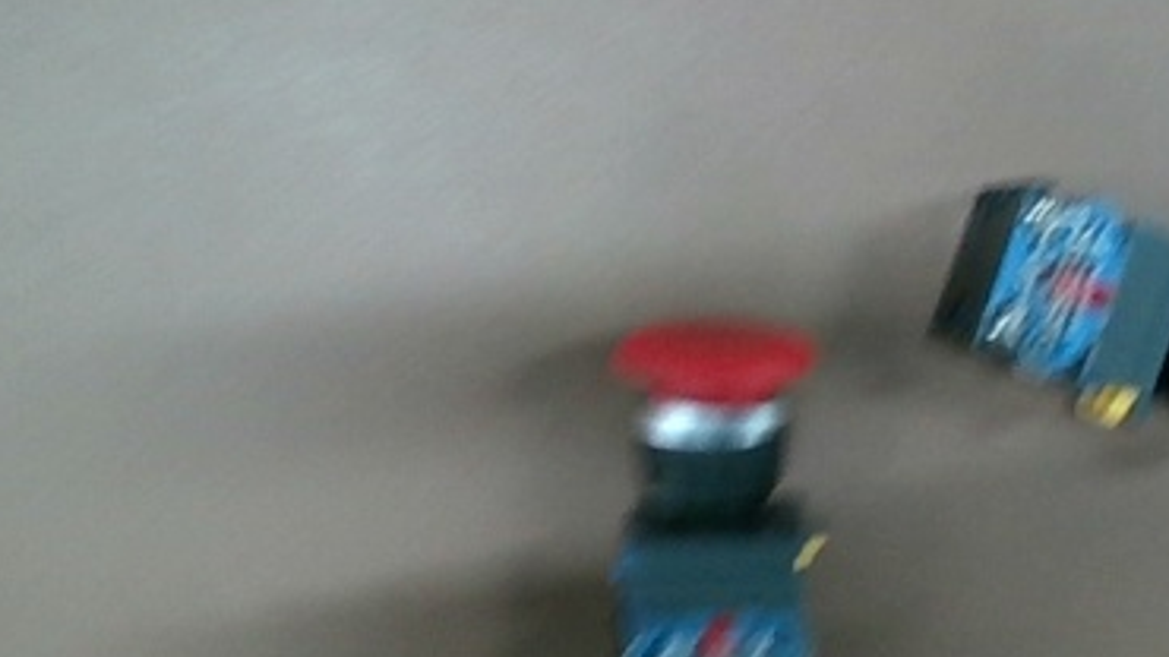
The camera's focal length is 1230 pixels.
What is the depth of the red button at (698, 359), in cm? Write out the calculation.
Actual size ≈ 3.8 cm
Endpoints: (615, 351), (807, 370)
Size in the image = √((807 − 615)² + (370 − 351)²) = 193 px
Depth = focal length × actual size ÷ size in the image = 1230 × 3.8 ÷ 193 = 24.2 cm
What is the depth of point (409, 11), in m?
0.25
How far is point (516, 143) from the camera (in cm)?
25.2
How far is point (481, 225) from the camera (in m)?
0.25
